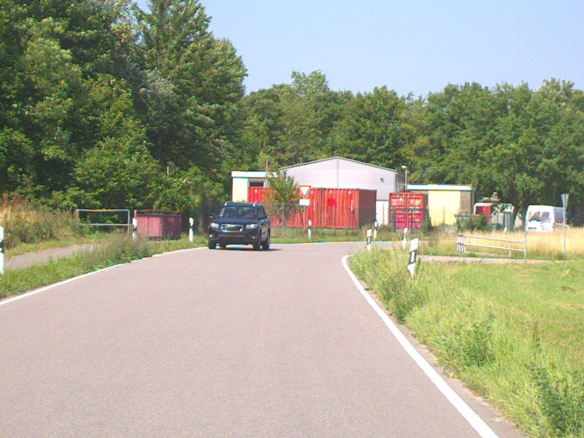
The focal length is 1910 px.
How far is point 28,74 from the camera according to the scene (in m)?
76.5

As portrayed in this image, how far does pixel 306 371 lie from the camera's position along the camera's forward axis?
58.5ft

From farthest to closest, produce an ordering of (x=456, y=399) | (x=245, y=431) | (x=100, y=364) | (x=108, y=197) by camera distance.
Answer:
1. (x=108, y=197)
2. (x=100, y=364)
3. (x=456, y=399)
4. (x=245, y=431)

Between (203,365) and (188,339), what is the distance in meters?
3.20

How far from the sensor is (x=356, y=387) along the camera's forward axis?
16.2 meters

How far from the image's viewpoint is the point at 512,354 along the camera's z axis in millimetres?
16615

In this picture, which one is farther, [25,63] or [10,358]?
[25,63]

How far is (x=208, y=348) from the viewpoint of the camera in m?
19.9

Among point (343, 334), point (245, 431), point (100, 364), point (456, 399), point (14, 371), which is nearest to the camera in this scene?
point (245, 431)

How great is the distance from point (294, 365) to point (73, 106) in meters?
59.1

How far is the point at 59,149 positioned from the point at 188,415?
64199 millimetres

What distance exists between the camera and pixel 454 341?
68.1 feet

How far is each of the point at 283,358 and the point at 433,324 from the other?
15.4 feet

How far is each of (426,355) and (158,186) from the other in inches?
2302

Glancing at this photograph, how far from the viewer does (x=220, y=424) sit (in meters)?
13.2

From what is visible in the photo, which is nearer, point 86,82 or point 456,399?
point 456,399

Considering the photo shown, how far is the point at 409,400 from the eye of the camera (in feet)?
50.3

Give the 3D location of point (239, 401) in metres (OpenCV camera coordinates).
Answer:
(-0.41, 1.41, 14.80)

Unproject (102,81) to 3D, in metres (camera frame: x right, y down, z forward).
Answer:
(-7.88, -5.67, 79.59)

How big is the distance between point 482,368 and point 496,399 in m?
1.67

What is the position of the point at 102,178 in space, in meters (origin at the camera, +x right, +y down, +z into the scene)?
(-7.60, -1.63, 76.84)

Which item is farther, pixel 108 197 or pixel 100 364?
pixel 108 197

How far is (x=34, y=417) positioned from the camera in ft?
44.6
